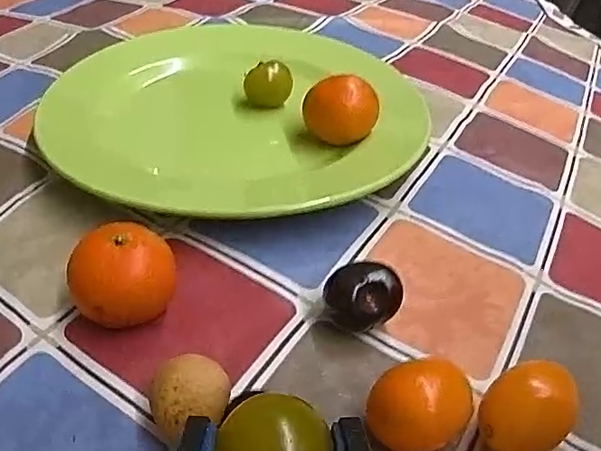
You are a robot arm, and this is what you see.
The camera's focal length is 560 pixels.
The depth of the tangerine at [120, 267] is 18.7 centimeters.
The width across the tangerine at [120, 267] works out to 4.0 centimeters.
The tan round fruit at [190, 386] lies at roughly 16.4 centimeters from the camera.
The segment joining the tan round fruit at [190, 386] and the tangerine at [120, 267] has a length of 5.1 centimeters.
